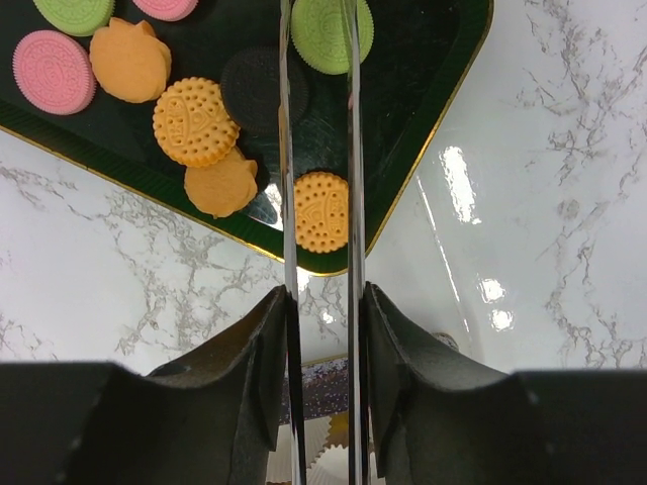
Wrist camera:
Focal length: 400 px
From the middle of the image, which direction, left or right, should a sideways sweep go so that it meets the green cookie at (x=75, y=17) on its way to the border?
(1) left
(2) right
(1)
Hit the green cookie sideways toward the farthest side edge of the frame. Which way is that, right or left?
(1) right
(2) left
(1)
